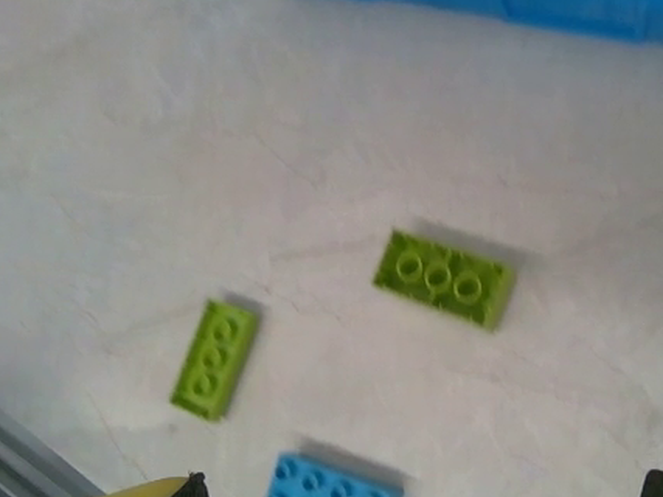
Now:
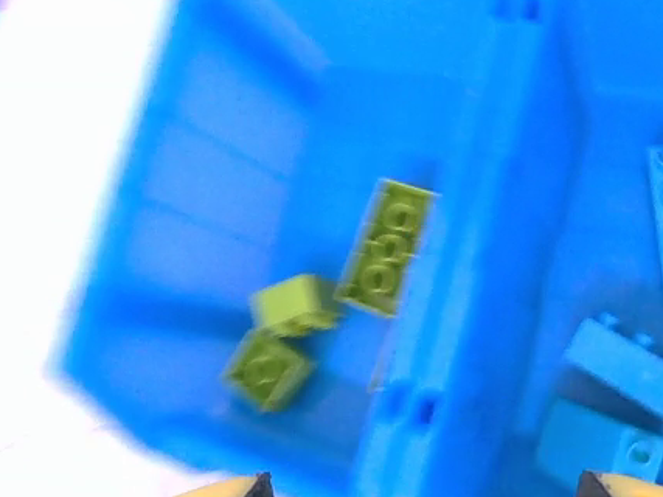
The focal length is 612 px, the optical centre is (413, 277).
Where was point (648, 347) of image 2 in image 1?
out of view
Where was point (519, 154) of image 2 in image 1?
out of view
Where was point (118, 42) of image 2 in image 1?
out of view
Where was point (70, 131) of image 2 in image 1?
out of view
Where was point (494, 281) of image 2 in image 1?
out of view
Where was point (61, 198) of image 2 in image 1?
out of view
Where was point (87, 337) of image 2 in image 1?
out of view
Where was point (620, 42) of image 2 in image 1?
out of view
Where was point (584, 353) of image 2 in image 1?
out of view
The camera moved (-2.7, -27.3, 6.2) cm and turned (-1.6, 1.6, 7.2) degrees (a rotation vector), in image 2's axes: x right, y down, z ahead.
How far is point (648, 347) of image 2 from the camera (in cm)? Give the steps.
Same point in image 1: out of view, so can't triangulate
Depth by eye ~ 24.3 cm
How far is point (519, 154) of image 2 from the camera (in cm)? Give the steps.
Same point in image 1: out of view, so can't triangulate
Depth by eye ~ 20.2 cm
